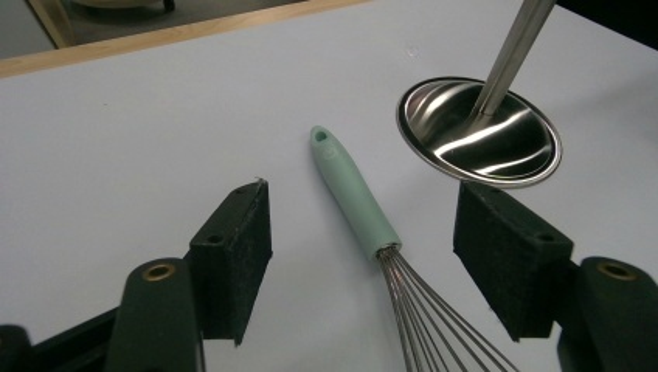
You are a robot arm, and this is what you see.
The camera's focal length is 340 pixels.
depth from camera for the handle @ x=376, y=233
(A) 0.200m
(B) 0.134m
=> (A) 0.200m
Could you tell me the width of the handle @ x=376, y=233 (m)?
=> 0.022m
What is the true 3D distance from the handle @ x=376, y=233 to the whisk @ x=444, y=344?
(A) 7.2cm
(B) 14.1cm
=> (A) 7.2cm
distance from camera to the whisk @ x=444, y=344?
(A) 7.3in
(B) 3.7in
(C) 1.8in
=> (A) 7.3in
